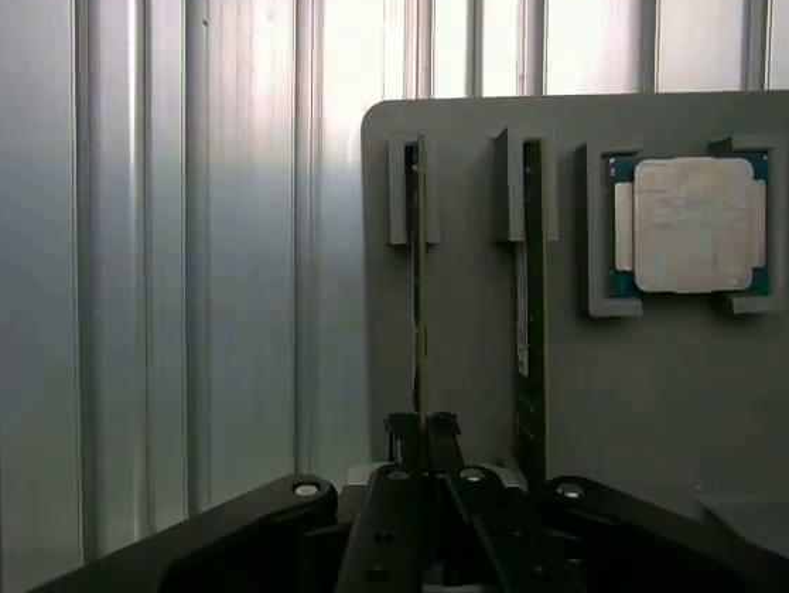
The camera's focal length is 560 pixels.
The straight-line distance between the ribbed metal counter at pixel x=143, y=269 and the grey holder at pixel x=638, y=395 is 18.1 centimeters.
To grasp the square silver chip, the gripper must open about 4.0 centimeters.
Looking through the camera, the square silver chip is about 17.7 centimeters away.
